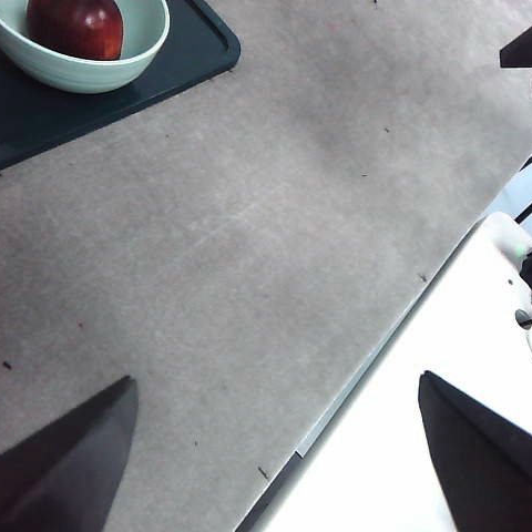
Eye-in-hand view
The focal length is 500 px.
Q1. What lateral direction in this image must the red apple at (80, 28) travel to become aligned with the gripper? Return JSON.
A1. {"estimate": "right"}

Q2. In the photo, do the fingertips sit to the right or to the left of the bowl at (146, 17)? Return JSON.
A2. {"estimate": "right"}

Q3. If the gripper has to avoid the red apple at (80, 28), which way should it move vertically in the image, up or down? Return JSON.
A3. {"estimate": "down"}

